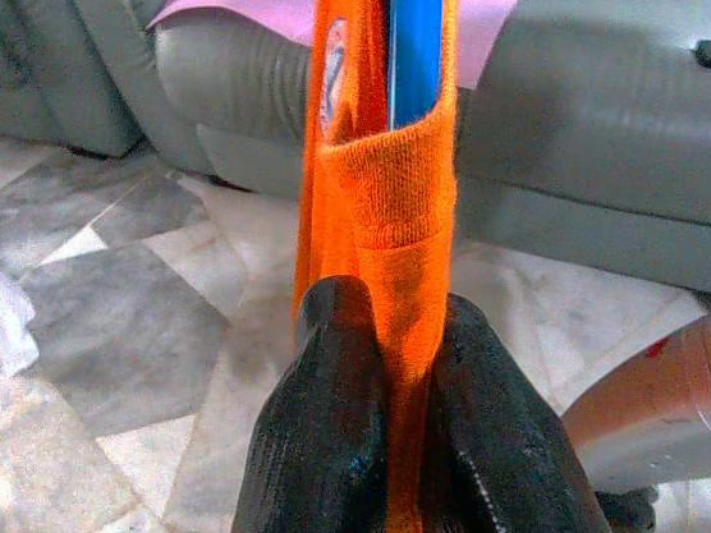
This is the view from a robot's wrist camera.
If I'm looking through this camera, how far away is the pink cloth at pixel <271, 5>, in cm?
82.0 cm.
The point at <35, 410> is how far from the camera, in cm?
It's 87.2 cm away.
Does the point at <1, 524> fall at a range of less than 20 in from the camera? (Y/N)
N
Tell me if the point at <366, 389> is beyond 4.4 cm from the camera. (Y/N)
Y
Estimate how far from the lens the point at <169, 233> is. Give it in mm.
Somewhere near 1144 mm.
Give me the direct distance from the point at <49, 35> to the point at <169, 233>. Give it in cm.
It's about 45.4 cm.
